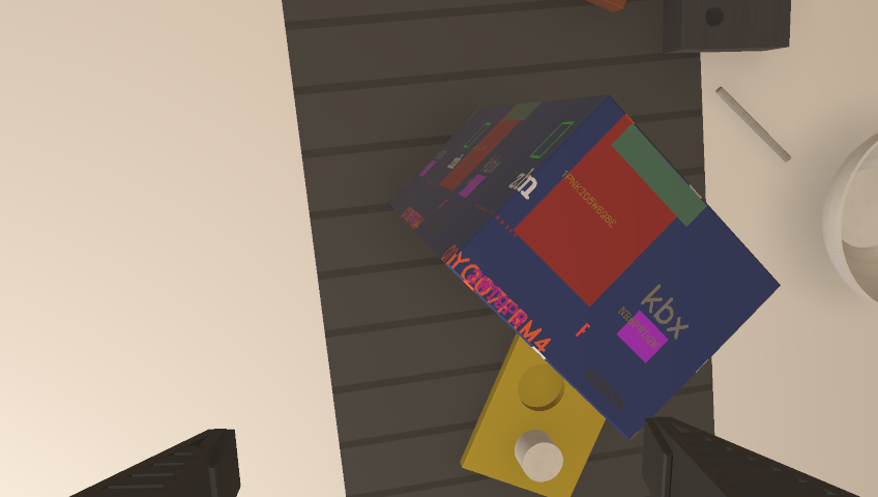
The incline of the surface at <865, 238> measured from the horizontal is 0°.
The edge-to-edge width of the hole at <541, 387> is 3.2 cm.
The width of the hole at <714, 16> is 1.2 cm.
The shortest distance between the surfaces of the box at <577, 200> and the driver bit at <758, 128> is 11.7 cm.
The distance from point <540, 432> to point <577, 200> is 27.1 cm.
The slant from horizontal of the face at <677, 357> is 0°.
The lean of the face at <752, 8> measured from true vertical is 90°.
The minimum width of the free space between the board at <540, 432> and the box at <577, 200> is 1.7 cm.
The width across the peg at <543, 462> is 2.6 cm.
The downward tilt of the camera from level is 77°.
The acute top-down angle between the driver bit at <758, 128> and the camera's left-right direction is 41°.
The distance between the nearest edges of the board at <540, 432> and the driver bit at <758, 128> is 16.4 cm.
